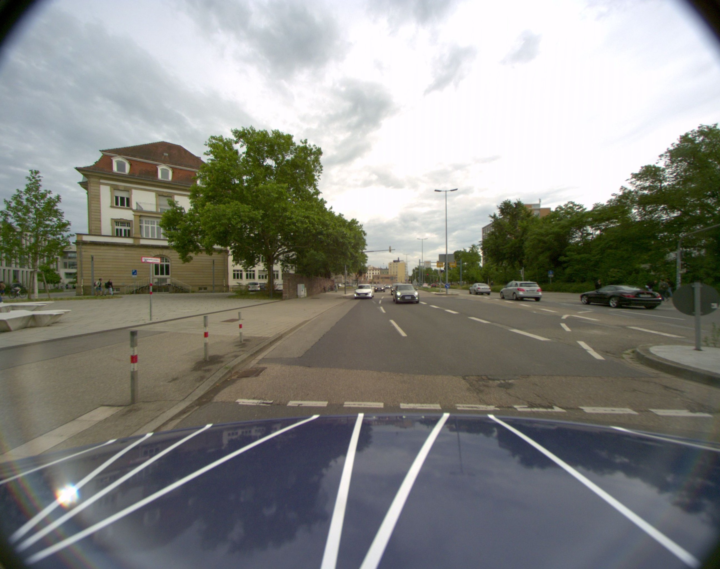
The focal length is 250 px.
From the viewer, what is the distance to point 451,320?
1076 centimetres

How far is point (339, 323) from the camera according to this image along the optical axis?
34.8 ft

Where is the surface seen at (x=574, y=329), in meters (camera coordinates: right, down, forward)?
(7.05, 1.38, 8.35)

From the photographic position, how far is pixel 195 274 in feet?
109

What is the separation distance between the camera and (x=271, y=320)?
10.9m

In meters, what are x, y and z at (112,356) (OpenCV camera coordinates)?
(-5.46, 1.50, 5.55)

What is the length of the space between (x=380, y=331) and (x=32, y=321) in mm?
10532

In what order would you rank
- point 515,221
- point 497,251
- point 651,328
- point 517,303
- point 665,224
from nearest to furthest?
point 651,328 < point 517,303 < point 665,224 < point 515,221 < point 497,251

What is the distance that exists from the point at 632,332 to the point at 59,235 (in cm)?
3295

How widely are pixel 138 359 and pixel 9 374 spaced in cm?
170

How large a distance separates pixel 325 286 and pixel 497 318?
31.3 m

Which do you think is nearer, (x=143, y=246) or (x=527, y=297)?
(x=527, y=297)

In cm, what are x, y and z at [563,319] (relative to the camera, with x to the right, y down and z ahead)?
(833, 131, 1043)

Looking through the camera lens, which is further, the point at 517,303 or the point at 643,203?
the point at 643,203

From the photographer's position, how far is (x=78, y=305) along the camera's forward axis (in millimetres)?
14627

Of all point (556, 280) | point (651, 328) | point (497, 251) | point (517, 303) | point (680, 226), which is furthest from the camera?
point (497, 251)

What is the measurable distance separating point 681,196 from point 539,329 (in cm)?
2694

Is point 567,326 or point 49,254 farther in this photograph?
point 49,254

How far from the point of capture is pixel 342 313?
14.4 metres

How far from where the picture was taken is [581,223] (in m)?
33.6

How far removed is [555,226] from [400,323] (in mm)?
40171

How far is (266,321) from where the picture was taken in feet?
35.0

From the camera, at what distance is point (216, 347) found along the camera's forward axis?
6387mm
